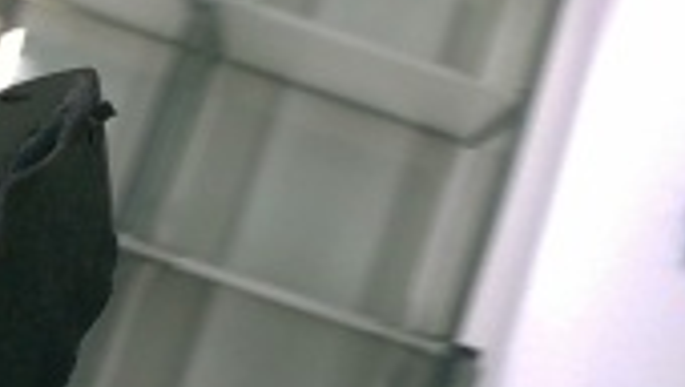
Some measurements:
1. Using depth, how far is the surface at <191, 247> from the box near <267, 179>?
Approx. 0.023 metres.
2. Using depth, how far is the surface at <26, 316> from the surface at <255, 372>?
Approx. 0.118 metres.
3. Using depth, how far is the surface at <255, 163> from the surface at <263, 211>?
Approx. 0.011 metres.
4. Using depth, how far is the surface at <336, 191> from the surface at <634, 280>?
Approx. 0.073 metres.
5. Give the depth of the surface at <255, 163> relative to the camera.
Approx. 0.201 metres.
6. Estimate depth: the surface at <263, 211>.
Approx. 0.200 metres.
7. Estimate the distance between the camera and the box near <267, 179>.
Approx. 0.201 metres.
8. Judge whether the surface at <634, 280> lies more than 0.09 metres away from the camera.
Yes.
